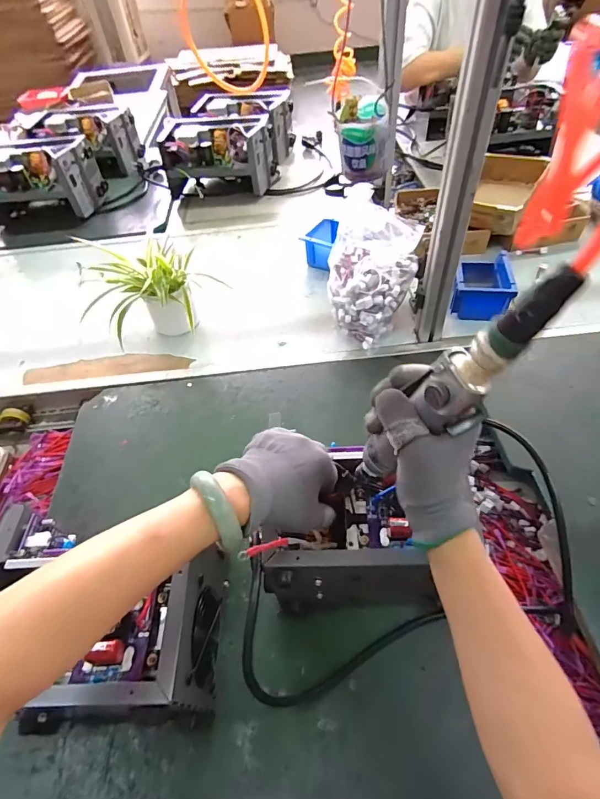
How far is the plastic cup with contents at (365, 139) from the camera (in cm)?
50.4
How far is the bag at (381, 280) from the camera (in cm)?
76.3
